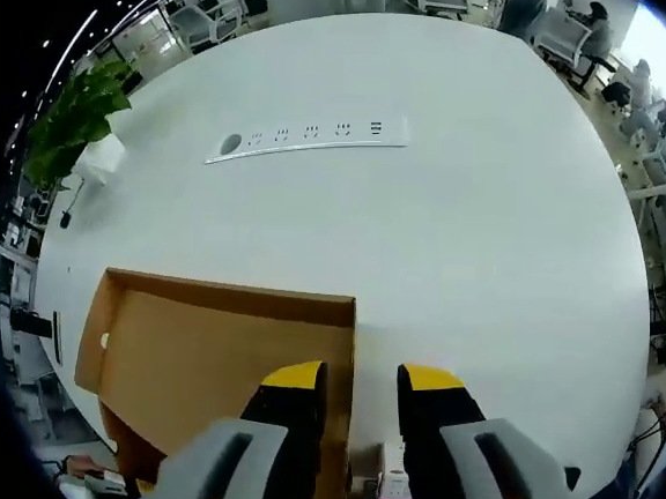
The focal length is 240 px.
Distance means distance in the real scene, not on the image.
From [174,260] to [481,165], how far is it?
429 millimetres

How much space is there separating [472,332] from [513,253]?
0.334 feet

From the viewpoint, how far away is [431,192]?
0.838ft

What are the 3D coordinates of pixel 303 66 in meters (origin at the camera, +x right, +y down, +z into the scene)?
(-0.066, -0.365, 0.384)

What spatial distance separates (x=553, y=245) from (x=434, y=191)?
172mm

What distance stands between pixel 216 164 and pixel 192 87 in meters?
0.388

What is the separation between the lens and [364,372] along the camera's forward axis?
211 millimetres

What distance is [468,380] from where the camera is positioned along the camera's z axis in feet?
0.618

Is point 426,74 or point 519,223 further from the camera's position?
point 426,74

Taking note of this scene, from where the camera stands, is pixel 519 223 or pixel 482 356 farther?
pixel 519 223

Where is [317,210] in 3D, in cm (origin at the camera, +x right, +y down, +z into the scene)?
(-1.8, -4.3, 27.1)

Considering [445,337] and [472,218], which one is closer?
[445,337]

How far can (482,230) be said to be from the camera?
232 millimetres

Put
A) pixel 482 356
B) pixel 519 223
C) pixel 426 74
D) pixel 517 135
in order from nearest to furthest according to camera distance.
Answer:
pixel 482 356, pixel 519 223, pixel 517 135, pixel 426 74

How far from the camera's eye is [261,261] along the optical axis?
0.866ft

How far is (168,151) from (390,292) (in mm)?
476

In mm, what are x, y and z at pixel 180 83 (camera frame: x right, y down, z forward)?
(-470, -500, 500)

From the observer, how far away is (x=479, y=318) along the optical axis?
0.674ft

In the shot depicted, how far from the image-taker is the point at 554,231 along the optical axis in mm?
212

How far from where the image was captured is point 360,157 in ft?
0.934

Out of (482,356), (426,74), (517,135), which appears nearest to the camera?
(482,356)

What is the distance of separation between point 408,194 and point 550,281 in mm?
203

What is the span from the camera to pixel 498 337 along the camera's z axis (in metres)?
0.195
